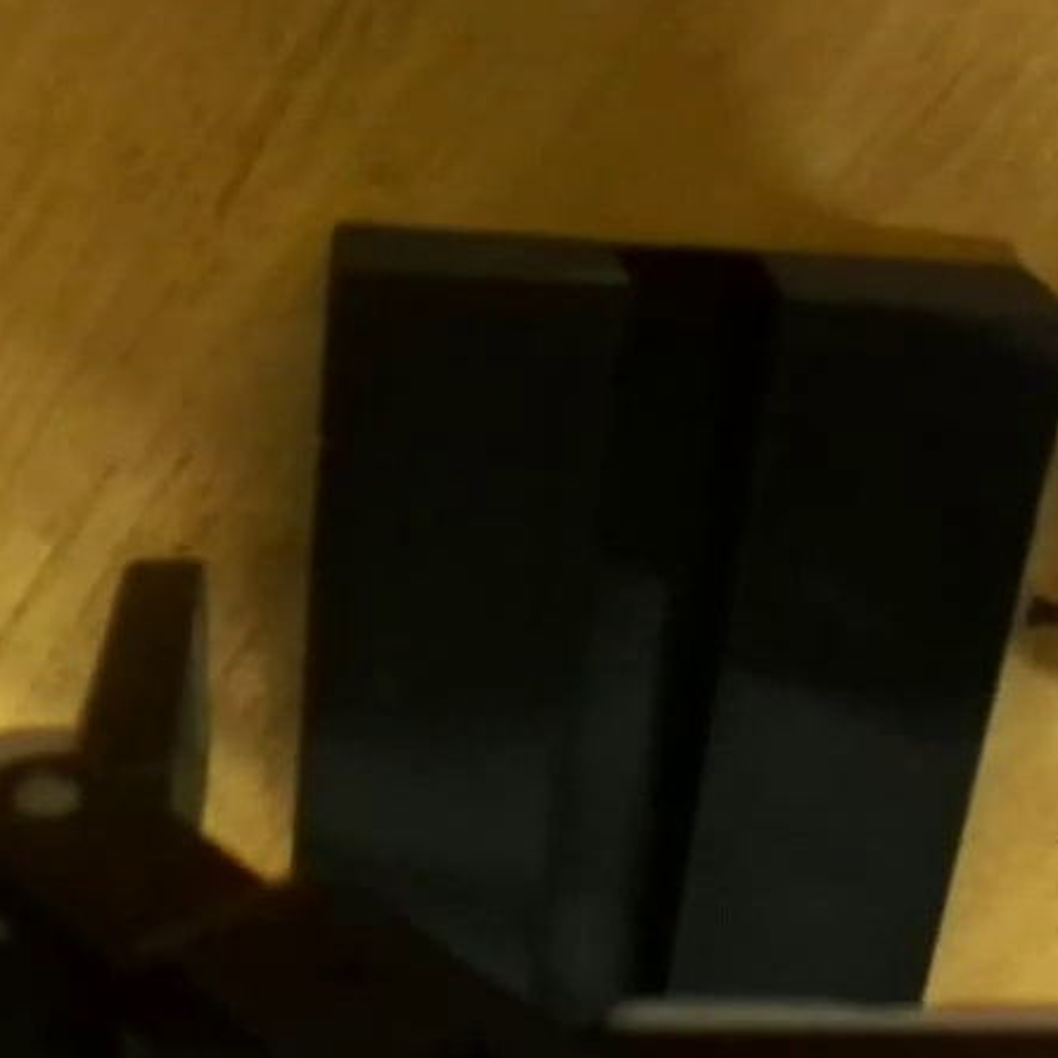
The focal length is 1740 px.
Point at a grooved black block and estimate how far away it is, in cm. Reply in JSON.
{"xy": [686, 454], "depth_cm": 16.4}
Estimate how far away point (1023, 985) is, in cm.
19.1
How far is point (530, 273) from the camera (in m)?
0.150
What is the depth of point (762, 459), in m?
0.154
